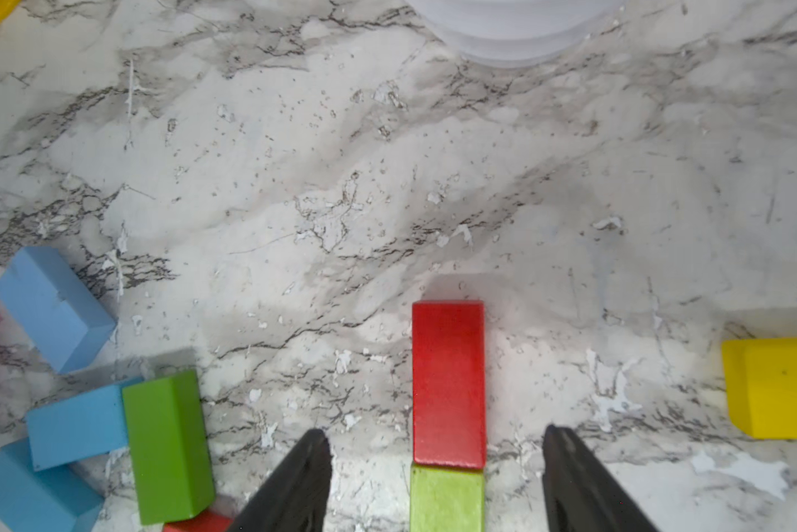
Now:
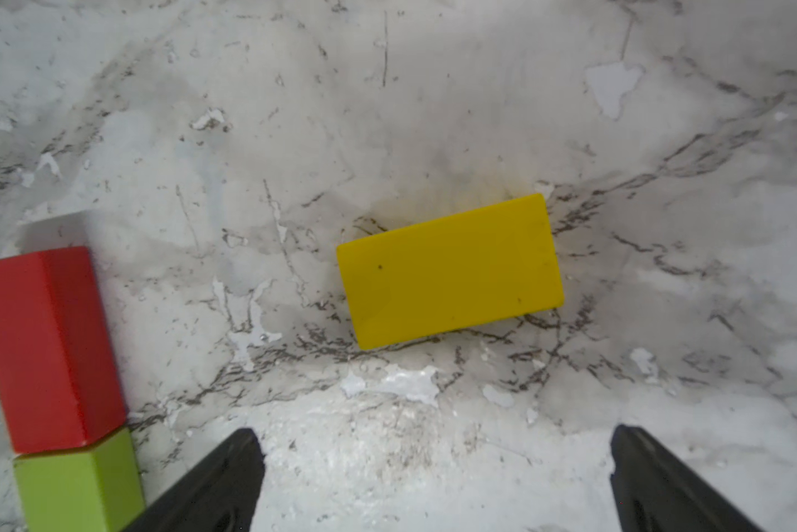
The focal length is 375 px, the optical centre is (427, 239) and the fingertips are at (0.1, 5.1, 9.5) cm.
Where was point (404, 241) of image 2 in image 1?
out of view
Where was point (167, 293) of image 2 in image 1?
[543, 351]
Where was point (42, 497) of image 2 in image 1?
[429, 504]
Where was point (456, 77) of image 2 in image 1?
out of view
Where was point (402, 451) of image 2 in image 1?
out of view
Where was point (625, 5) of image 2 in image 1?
out of view
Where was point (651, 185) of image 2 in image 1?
out of view
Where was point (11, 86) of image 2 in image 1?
[447, 171]
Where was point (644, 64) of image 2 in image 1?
out of view
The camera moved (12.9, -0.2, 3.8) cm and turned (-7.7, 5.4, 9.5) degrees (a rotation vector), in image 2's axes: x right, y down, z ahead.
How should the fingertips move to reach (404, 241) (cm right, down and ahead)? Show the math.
Match in image 1: out of view, so can't triangulate
Depth by eye ≈ 10.6 cm
Right of the camera = (x - centre x) * depth / focal length = (404 - 427) * 10.6 / 375 = -0.7 cm
Down from the camera = (y - centre y) * depth / focal length = (241 - 239) * 10.6 / 375 = 0.1 cm
From the fingertips = (right, down, depth) - fingertips = (-0.7, 0.1, 10.6) - (0.1, 5.1, 9.5) = (-0.8, -5.0, 1.1) cm
Between the fingers? no
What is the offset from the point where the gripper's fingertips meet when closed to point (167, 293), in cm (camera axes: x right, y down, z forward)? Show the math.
Match in image 1: (543, 351)
Lens distortion: small
Corrected for the turn = (543, 351) rotated by (7.7, -5.4, -9.5) degrees = (515, 279)
Shift in x = 515 - 167 = 348 px
Pixels from centre = 515 - 427 = 88 px
Depth = (focal length * move right - pixels from centre * move ahead) / shift = (375 * 12.9 - 88 * 3.8) / 348 = (4837.5 - 334.4) / 348 = 4503.1 / 348 = 12.9 cm
Right of the camera ≈ -9.0 cm
Down from the camera ≈ 1.7 cm
From the fingertips = (right, down, depth) - fingertips = (-9.0, 1.7, 12.9) - (0.1, 5.1, 9.5) = (-9.1, -3.4, 3.4) cm
Between the fingers? no
